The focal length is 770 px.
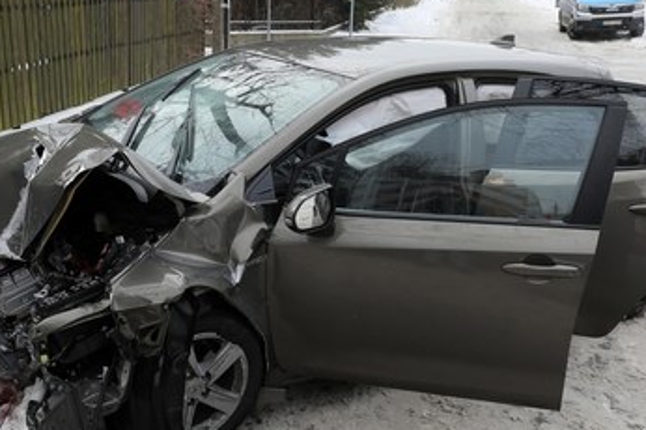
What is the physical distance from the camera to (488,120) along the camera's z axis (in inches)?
124

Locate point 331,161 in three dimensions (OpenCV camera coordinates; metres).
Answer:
(0.03, -0.22, 3.13)

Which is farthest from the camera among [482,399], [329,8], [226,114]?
[329,8]

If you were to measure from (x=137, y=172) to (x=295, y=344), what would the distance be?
3.09 ft

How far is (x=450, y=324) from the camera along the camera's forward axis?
303 cm

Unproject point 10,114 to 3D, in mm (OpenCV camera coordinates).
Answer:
(-3420, -1093, 8141)

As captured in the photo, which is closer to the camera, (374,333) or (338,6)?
(374,333)

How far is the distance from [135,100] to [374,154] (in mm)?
1759

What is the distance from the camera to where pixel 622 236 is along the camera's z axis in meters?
3.76

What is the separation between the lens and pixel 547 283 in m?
2.98

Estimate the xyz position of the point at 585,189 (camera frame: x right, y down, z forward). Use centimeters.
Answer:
(102, -10, 310)

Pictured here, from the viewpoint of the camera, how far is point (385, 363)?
308 cm

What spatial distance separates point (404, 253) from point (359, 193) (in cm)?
31

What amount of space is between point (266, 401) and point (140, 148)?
4.50ft

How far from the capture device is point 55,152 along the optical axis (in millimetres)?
3182

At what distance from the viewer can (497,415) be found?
3633mm

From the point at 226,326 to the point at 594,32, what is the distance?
25.0 meters

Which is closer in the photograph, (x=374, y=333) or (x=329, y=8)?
(x=374, y=333)

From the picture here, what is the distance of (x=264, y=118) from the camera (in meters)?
3.51

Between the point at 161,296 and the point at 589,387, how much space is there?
92.4 inches

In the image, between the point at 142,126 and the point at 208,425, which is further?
the point at 142,126

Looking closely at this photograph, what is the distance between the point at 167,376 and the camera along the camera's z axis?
2725mm

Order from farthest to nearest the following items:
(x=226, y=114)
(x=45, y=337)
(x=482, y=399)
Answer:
(x=226, y=114) > (x=482, y=399) > (x=45, y=337)
